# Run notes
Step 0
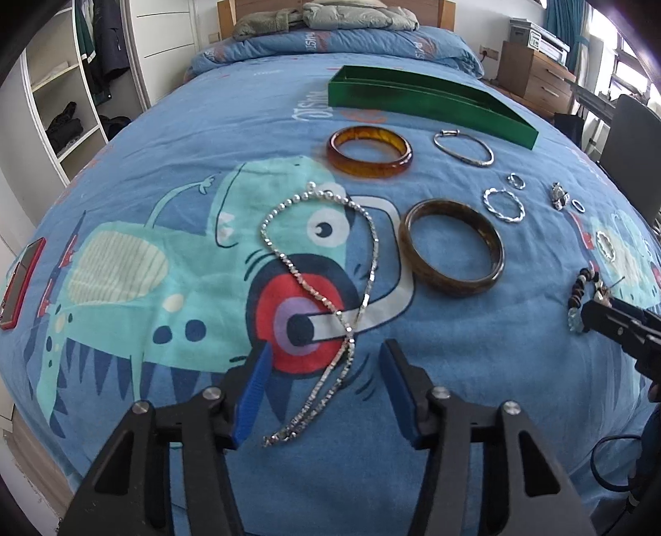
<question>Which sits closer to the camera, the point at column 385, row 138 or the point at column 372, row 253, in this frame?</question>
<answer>The point at column 372, row 253</answer>
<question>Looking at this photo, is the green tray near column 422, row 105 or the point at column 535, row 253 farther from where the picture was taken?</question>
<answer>The green tray near column 422, row 105</answer>
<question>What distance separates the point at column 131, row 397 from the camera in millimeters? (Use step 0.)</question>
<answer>Roughly 102 mm</answer>
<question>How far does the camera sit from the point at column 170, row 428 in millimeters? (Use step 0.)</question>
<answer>Roughly 59 mm</answer>
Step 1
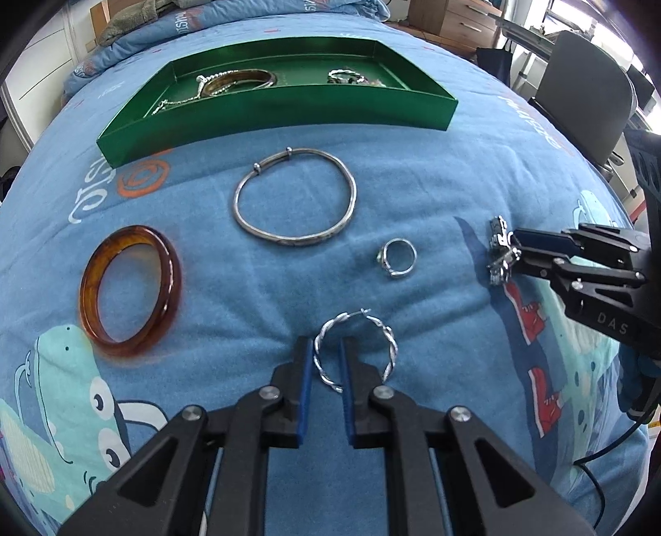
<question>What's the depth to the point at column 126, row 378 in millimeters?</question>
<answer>Roughly 94 mm</answer>
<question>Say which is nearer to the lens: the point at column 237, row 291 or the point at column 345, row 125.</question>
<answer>The point at column 237, row 291</answer>
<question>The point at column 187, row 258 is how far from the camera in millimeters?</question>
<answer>Roughly 120 mm</answer>
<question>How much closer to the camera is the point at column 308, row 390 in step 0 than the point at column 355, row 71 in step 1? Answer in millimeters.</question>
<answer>121 mm</answer>
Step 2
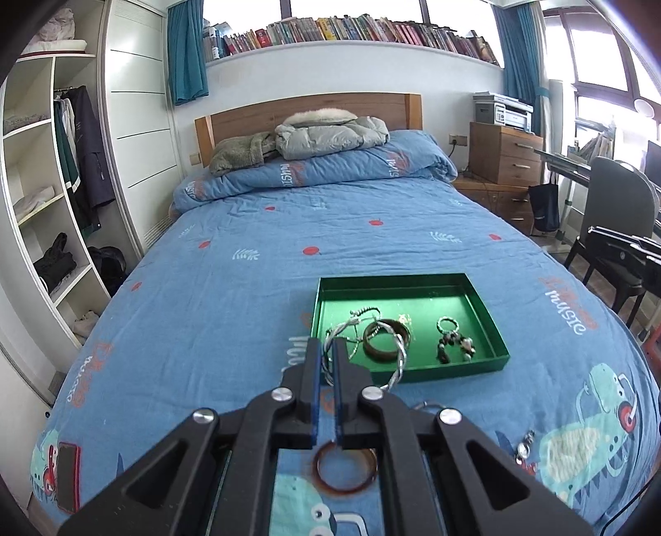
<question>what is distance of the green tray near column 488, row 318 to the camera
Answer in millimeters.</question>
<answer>Roughly 366 mm</answer>
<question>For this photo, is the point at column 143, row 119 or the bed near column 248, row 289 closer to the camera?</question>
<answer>The bed near column 248, row 289</answer>
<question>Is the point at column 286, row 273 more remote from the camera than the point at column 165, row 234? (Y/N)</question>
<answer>N</answer>
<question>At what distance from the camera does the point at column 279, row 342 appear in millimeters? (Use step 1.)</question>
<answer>Roughly 108 mm</answer>
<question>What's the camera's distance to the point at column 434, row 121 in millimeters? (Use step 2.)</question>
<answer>Roughly 1499 mm</answer>
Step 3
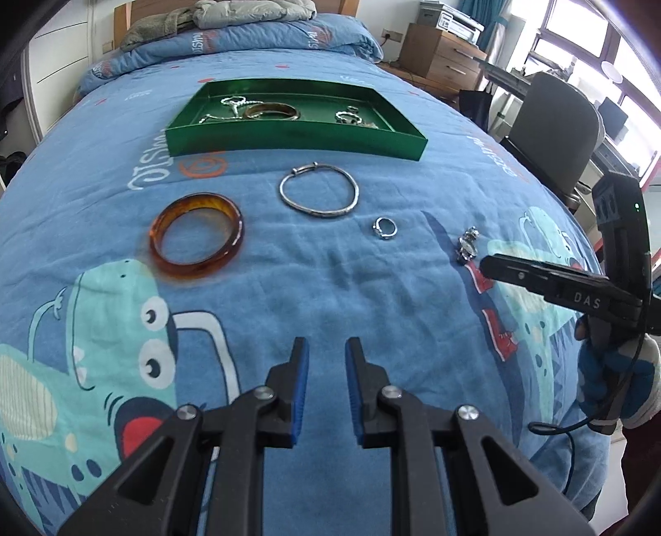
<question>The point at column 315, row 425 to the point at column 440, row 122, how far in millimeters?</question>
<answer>Roughly 577 mm</answer>
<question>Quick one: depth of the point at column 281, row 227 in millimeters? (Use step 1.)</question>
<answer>Roughly 128 mm</answer>
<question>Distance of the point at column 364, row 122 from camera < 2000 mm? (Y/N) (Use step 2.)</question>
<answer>Y</answer>
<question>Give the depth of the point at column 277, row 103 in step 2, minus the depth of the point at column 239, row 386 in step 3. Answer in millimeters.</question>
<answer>1230 mm</answer>
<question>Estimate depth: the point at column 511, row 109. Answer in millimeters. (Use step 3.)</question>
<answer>Roughly 1199 mm</answer>
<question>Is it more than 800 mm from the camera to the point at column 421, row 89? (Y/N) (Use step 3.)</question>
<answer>Y</answer>
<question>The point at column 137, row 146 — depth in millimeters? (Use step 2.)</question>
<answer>Roughly 1031 mm</answer>
